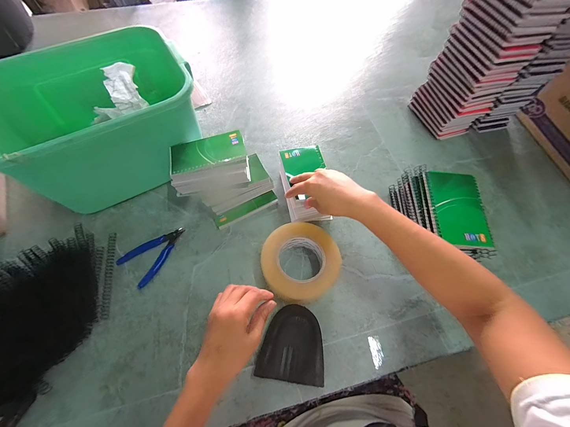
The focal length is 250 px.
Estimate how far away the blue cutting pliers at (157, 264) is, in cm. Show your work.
Opposite edges: (116, 263), (184, 229)
True size across the view ≈ 14.3 cm
Apparent size = √((184 - 116)² + (263 - 229)²) = 76 px
Distance from the camera = focal length × true size / apparent size = 250 × 14.3 / 76 = 47.0 cm
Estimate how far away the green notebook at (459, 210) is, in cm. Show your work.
Opposite edges: (448, 172), (468, 248)
True size across the view ≈ 12.4 cm
Apparent size = √((468 - 448)² + (248 - 172)²) = 79 px
Distance from the camera = focal length × true size / apparent size = 250 × 12.4 / 79 = 39.2 cm
